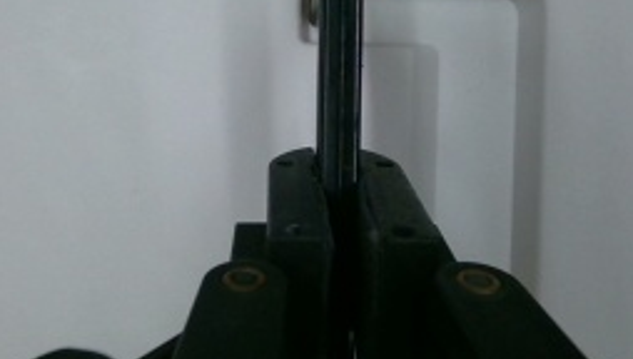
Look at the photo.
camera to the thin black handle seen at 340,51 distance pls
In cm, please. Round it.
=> 9 cm
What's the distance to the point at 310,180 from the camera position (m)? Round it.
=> 0.10 m
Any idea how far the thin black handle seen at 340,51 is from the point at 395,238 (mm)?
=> 34 mm
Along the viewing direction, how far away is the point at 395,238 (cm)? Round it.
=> 8 cm
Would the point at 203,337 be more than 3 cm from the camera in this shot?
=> yes
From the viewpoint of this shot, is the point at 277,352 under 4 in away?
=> yes
